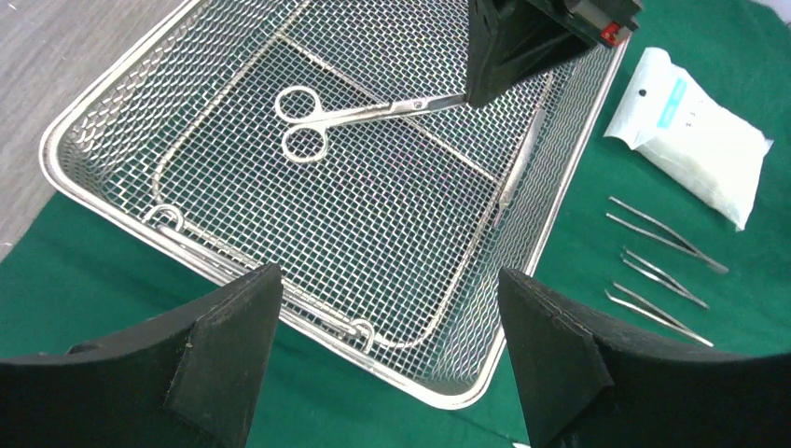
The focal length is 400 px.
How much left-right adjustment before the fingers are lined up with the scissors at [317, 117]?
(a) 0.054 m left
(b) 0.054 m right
(a)
